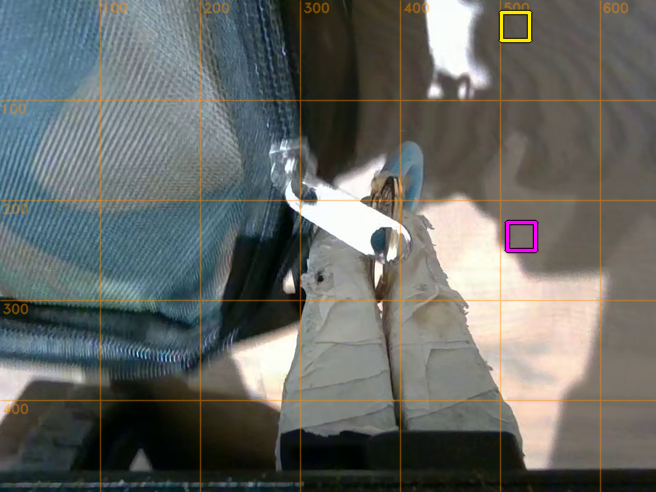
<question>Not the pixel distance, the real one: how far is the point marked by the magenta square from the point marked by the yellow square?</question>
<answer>about 12.3 centimetres</answer>
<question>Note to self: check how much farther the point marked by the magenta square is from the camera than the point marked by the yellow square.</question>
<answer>about 5.8 centimetres</answer>
